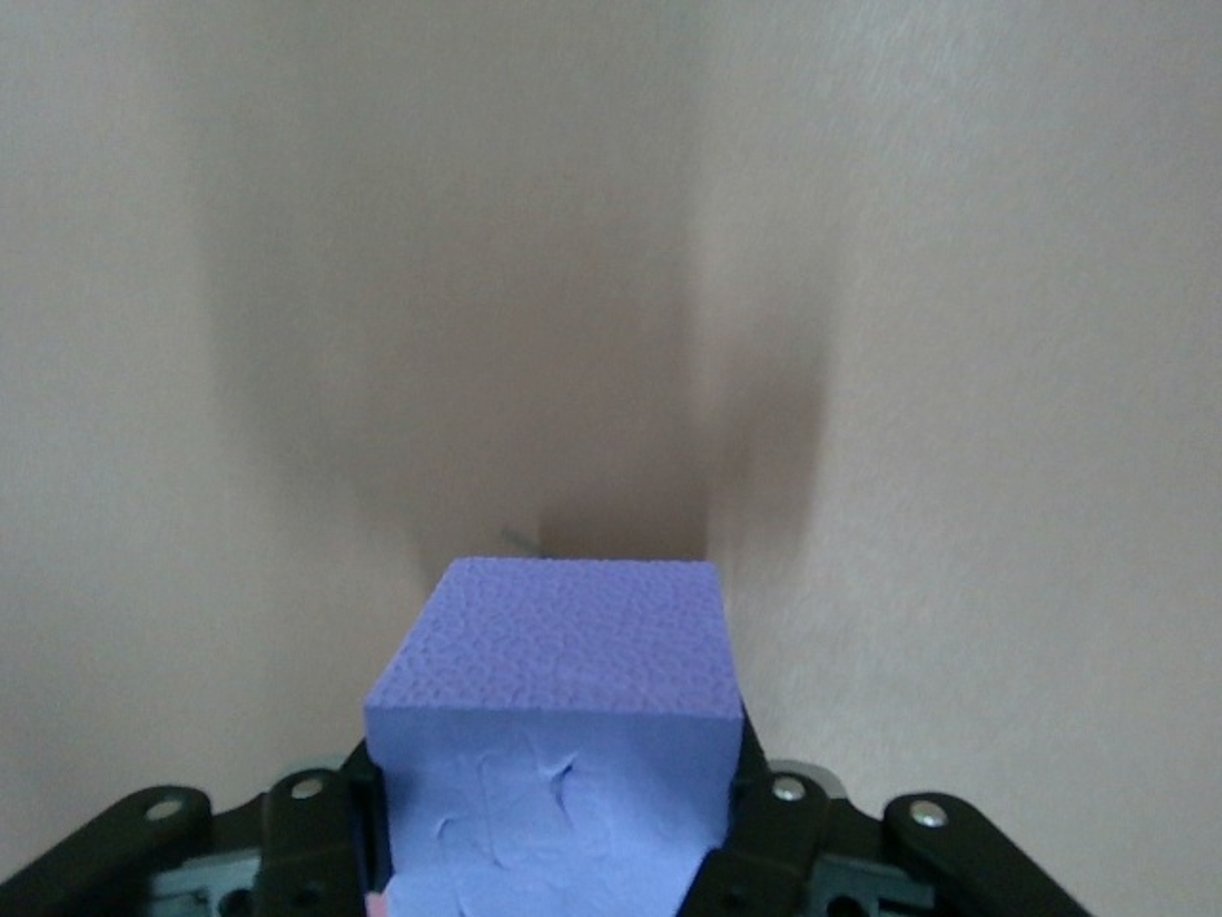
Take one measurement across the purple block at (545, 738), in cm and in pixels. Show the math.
Actual size: about 5.7 cm
Opposite edges: (369, 738), (739, 738)
Size in the image = 739 - 369 = 370 px
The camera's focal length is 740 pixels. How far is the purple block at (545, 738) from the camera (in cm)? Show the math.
Depth = focal length * actual size / size in the image = 740 * 5.7 / 370 = 11.4 cm
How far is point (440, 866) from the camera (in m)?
0.12
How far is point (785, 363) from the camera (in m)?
0.17
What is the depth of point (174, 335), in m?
0.18
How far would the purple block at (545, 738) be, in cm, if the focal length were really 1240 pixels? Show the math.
Depth = focal length * actual size / size in the image = 1240 * 5.7 / 370 = 19.1 cm
